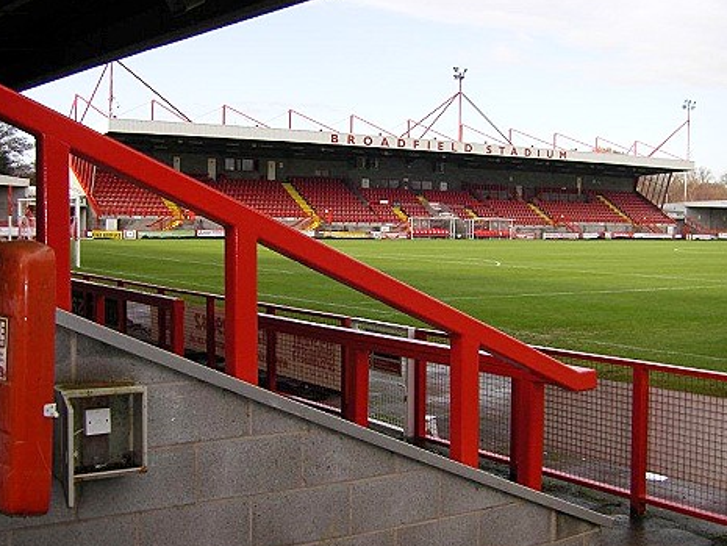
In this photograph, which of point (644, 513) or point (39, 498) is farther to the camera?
point (644, 513)

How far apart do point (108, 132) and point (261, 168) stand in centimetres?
1409

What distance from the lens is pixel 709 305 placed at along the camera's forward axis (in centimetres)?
2267

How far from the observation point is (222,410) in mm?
3873

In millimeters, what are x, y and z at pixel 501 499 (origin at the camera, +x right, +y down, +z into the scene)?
(634, 1044, 4658)

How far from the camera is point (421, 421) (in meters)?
7.89

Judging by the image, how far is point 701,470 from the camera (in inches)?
259

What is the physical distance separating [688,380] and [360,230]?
62.3 meters

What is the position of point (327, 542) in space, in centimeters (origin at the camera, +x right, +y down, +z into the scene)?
(-15, 110, 416)

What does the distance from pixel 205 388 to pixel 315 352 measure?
5.07 metres

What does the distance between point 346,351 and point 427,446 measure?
4.07 feet

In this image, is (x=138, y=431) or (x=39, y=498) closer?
(x=39, y=498)

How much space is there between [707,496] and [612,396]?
3.09 ft

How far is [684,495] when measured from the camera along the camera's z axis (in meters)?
6.68

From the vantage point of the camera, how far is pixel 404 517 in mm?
4343

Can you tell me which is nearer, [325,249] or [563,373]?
[325,249]

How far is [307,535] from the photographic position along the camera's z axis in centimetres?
410

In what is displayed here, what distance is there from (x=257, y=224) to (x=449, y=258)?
38462 mm

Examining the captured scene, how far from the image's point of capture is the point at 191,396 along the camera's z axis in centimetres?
379

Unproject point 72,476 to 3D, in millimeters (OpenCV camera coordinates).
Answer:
(-987, 690, 3490)

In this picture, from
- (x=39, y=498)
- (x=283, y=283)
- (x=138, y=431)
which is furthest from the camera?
(x=283, y=283)

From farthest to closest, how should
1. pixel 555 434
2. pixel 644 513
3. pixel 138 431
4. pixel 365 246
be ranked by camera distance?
pixel 365 246 → pixel 555 434 → pixel 644 513 → pixel 138 431

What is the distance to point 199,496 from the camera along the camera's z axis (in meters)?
3.84
